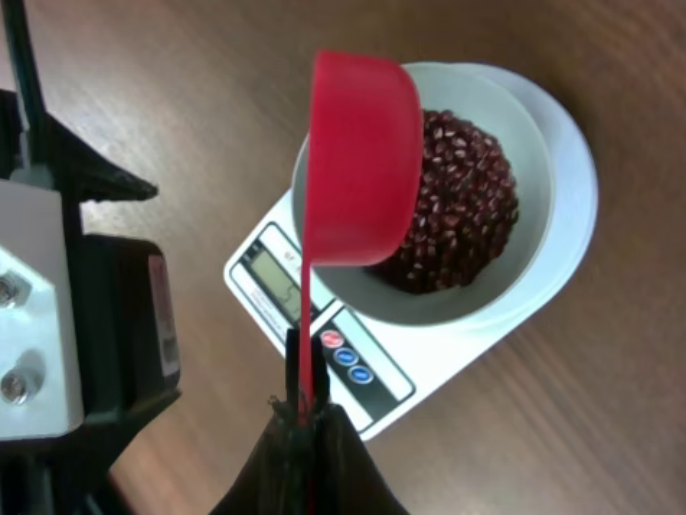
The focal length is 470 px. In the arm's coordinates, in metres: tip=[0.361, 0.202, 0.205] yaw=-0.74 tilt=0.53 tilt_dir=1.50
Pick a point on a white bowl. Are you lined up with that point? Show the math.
White bowl: at (457, 91)
Where the gripper would land: (415, 325)
Error right in the picture ≈ 0.018 m
Error up in the picture ≈ 0.110 m
Picture right, in the arm's axes = (cos(yaw), sin(yaw)) = (cos(-0.74), sin(-0.74)) = (0.738, -0.674)
Picture up, in the arm's axes = (-sin(yaw), cos(yaw)) = (0.674, 0.738)
Move = error right × picture right + error up × picture up = 0.018 × (0.738, -0.674) + 0.110 × (0.674, 0.738) = (0.087, 0.069) m
New position = tip + move = (0.361, 0.202) + (0.087, 0.069) = (0.448, 0.271) m
Length of the move = √(0.087² + 0.069²) = 0.111 m
Lined up (within 0.02 m)? 0.111 ≥ 0.02, so no
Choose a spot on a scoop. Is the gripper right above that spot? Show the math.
Scoop: at (368, 123)
Where the gripper would land: (415, 325)
Error right in the picture ≈ 0.012 m (measured parallel to the ground, though from here the point appears left of the landing spot)
Error up in the picture ≈ 0.058 m
Picture right, in the arm's axes = (cos(yaw), sin(yaw)) = (cos(-0.74), sin(-0.74)) = (0.738, -0.674)
Picture up, in the arm's axes = (-sin(yaw), cos(yaw)) = (0.674, 0.738)
Move = error right × picture right + error up × picture up = 0.012 × (0.738, -0.674) + 0.058 × (0.674, 0.738) = (0.048, 0.035) m
New position = tip + move = (0.361, 0.202) + (0.048, 0.035) = (0.409, 0.237) m
Length of the move = √(0.048² + 0.035²) = 0.059 m
Lined up (within 0.02 m)? 0.059 ≥ 0.02, so no
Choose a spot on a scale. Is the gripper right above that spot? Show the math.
Scale: at (394, 362)
Where the gripper would land: (415, 325)
Error right in the picture ≈ -0.023 m
Error up in the picture ≈ -0.034 m
Picture right, in the arm's axes = (cos(yaw), sin(yaw)) = (cos(-0.74), sin(-0.74)) = (0.738, -0.674)
Picture up, in the arm's axes = (-sin(yaw), cos(yaw)) = (0.674, 0.738)
Move = error right × picture right + error up × picture up = -0.023 × (0.738, -0.674) + (-0.034) × (0.674, 0.738) = (-0.040, -0.010) m
New position = tip + move = (0.361, 0.202) + (-0.040, -0.010) = (0.321, 0.192) m
Length of the move = √((-0.040)² + (-0.010)²) = 0.041 m
Lined up (within 0.02 m)? 0.041 ≥ 0.02, so no
